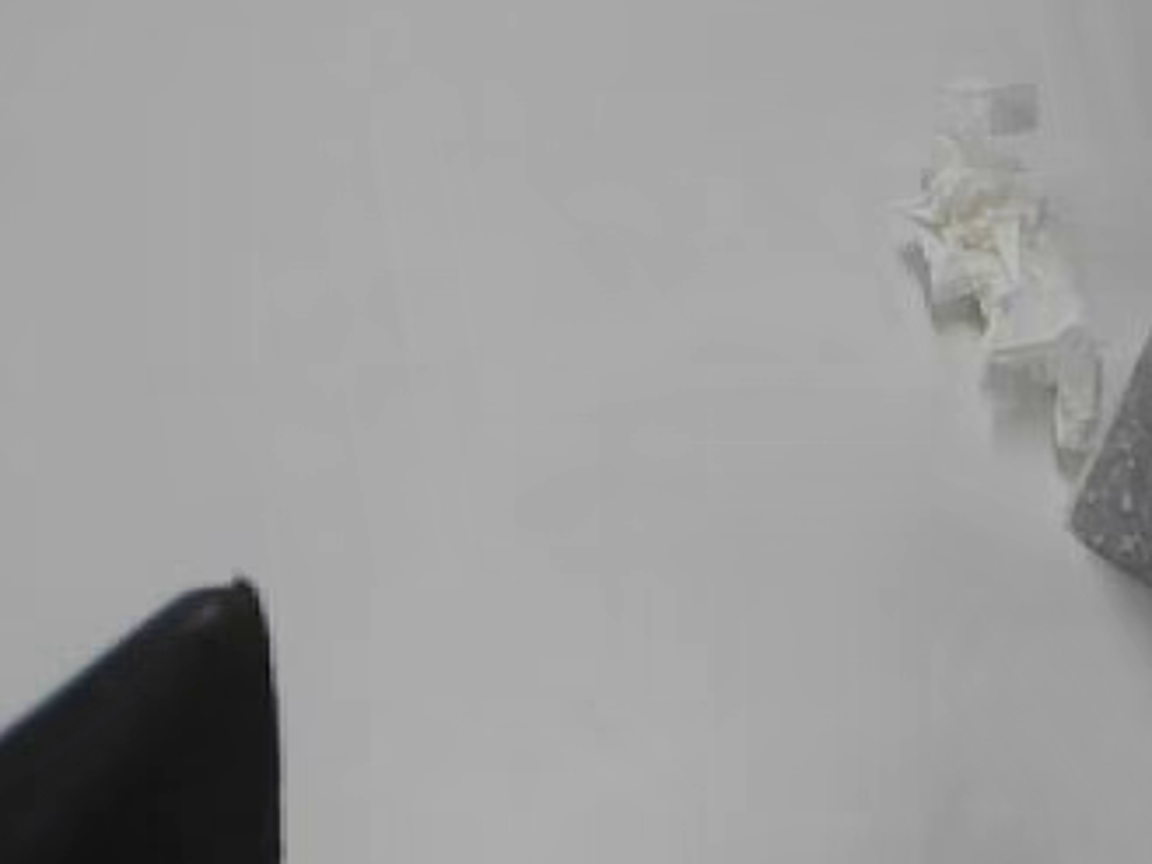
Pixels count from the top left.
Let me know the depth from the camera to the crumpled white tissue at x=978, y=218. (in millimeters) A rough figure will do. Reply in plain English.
Around 419 millimetres.
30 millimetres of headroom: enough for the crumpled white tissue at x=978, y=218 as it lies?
No.
